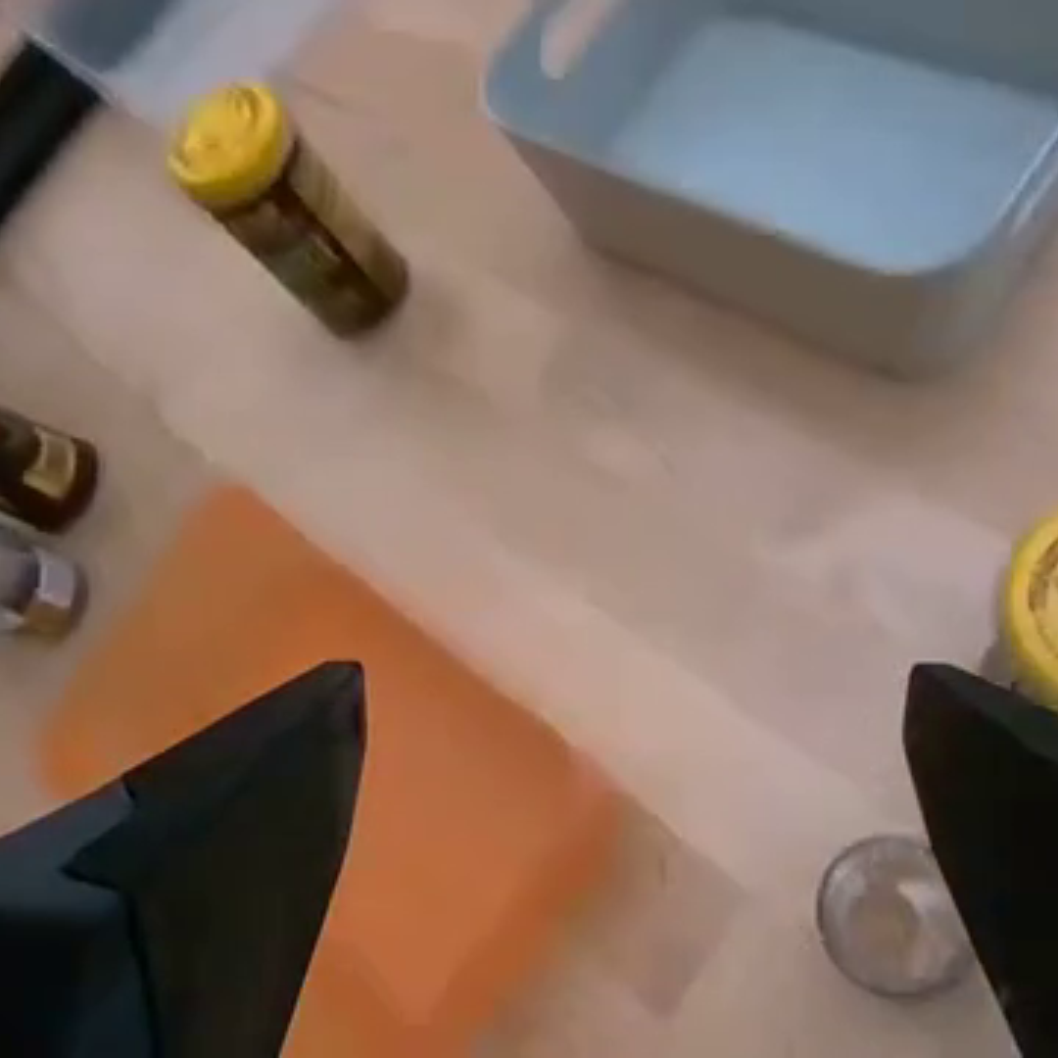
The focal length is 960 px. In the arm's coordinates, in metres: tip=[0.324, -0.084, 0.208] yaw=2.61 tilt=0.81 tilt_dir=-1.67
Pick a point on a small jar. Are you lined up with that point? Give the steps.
Small jar: pixel (889, 912)
Where the gripper would land, going straight down: (869, 818)
Error right in the image ≈ 0.009 m
Error up in the image ≈ -0.026 m
Image right, in the arm's axes = (cos(yaw), sin(yaw)) = (cos(2.61), sin(2.61)) = (-0.862, 0.507)
Image up, in the arm's axes = (-sin(yaw), cos(yaw)) = (-0.507, -0.862)
Move = error right × image right + error up × image up = 0.009 × (-0.862, 0.507) + (-0.026) × (-0.507, -0.862) = (0.005, 0.027) m
Goal = tip + move = (0.324, -0.084) + (0.005, 0.027) = (0.329, -0.057) m
Length of the move = √(0.005² + 0.027²) = 0.027 m
Lined up (within 0.02 m)? 0.027 ≥ 0.02, so no
